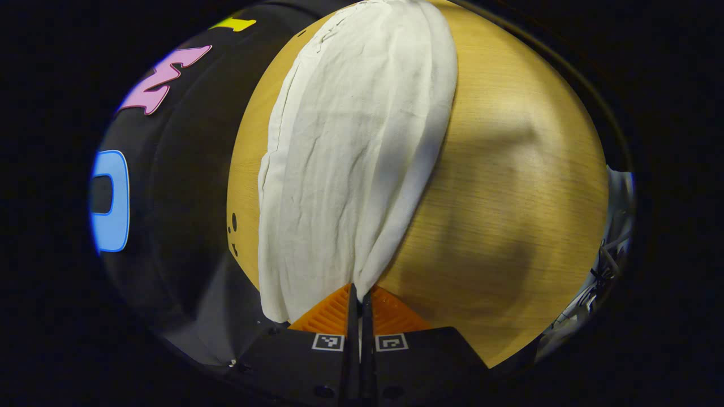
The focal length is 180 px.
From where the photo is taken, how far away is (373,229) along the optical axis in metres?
0.124

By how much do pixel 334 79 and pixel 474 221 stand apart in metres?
0.194

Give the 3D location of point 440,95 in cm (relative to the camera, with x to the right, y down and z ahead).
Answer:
(5.2, -8.4, 9.0)

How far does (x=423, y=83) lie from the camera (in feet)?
0.312

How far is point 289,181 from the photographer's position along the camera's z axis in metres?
0.170

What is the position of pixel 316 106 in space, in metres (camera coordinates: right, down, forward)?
(-0.046, -0.115, 0.152)

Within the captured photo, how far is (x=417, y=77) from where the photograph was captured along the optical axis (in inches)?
3.80

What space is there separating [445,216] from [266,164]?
0.249 metres

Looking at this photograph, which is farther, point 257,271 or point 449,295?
point 257,271

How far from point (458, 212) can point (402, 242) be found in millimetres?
45

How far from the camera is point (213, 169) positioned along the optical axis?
0.409m

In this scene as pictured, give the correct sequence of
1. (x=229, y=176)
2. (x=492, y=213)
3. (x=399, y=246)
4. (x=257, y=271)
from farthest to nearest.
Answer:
(x=229, y=176), (x=257, y=271), (x=399, y=246), (x=492, y=213)

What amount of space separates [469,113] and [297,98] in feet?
0.796

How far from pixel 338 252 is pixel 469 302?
0.113m

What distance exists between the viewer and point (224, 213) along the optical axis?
0.483 metres

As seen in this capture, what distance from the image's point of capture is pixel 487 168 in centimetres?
8.5

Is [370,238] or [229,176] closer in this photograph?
[370,238]

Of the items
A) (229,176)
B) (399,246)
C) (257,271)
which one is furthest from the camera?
(229,176)

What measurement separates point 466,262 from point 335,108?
0.571ft

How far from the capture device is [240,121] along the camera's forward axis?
0.444 m

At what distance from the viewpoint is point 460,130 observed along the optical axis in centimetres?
9.2

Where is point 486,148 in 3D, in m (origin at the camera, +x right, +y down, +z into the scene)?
(0.074, -0.039, 0.084)
